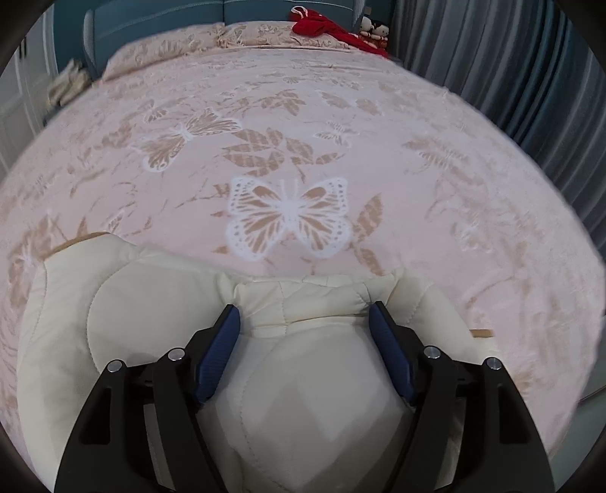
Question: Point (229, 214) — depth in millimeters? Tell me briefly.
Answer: About 181 mm.

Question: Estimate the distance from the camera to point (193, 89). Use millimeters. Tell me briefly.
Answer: 379 mm or so.

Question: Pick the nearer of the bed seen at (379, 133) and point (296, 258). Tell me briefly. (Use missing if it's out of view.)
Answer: Looks like point (296, 258).

